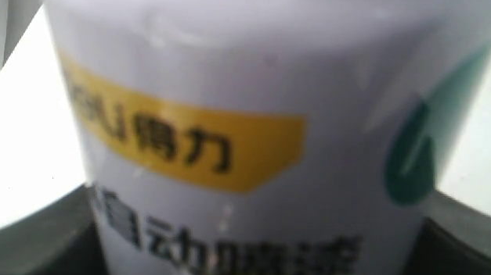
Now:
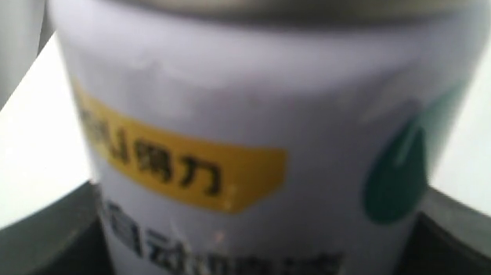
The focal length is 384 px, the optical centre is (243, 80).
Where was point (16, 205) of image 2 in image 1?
out of view
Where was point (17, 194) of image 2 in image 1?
out of view
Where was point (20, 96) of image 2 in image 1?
out of view
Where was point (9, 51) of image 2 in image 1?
out of view
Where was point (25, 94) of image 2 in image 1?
out of view
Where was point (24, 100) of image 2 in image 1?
out of view
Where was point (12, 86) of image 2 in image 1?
out of view
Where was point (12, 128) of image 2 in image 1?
out of view
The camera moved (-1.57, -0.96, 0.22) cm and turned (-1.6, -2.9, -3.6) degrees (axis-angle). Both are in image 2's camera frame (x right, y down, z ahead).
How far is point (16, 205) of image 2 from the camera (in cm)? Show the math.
Match in image 1: out of view, so can't triangulate
Depth by eye ~ 38.3 cm
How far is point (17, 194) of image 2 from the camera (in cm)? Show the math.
Match in image 1: out of view, so can't triangulate
Depth by eye ~ 39.0 cm
